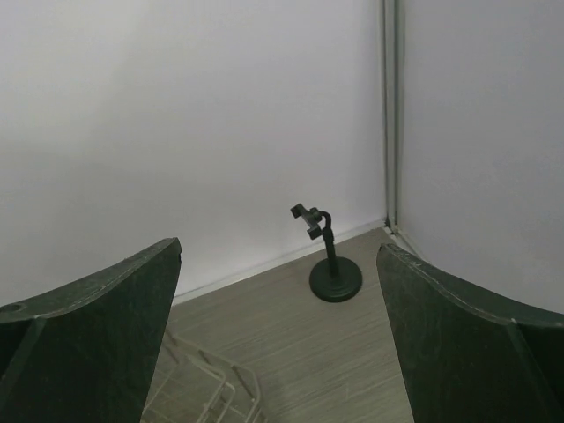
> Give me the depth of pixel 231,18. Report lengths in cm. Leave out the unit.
51.5
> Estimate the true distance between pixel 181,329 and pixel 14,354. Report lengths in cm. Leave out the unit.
71.4
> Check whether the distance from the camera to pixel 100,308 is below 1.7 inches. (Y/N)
N.
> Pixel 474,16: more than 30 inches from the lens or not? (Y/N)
N.
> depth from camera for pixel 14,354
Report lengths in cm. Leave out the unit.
6.0
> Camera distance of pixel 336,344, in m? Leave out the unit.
0.628
